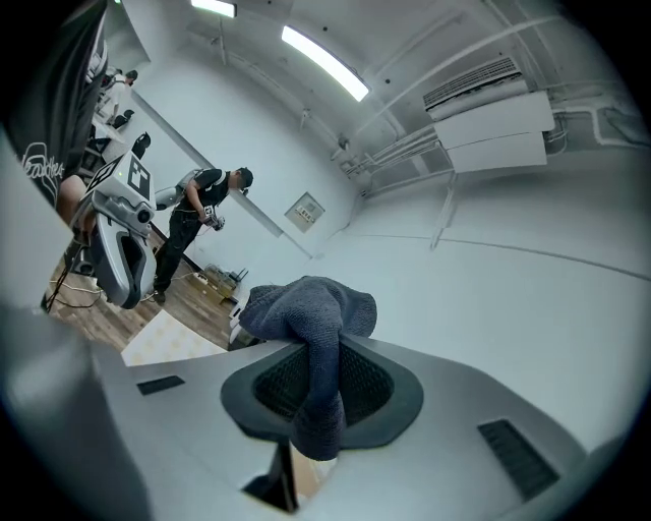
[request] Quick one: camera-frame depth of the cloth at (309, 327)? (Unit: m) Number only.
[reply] 0.09
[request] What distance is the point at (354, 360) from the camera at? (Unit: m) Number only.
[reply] 0.08
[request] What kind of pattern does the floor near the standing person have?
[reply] Wood-grain planks
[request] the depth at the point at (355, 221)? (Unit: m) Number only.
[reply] 2.64
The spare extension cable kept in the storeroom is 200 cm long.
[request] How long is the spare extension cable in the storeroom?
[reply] The spare extension cable is 200 cm long.
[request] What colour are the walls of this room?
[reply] The walls are white.
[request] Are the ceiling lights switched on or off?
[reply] Switched on
